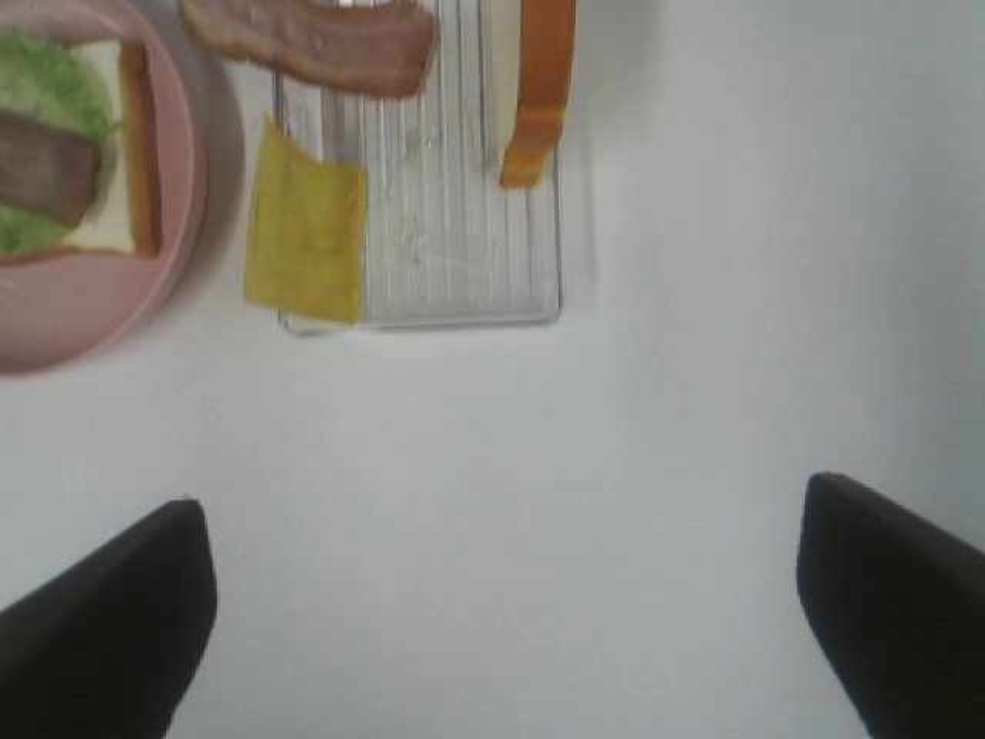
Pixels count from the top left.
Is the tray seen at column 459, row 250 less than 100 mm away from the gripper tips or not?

No.

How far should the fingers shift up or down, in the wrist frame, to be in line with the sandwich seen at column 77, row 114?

40 mm up.

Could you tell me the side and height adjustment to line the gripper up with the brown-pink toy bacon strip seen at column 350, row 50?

65 mm left, 71 mm up.

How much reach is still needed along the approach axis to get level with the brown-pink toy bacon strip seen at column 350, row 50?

321 mm.

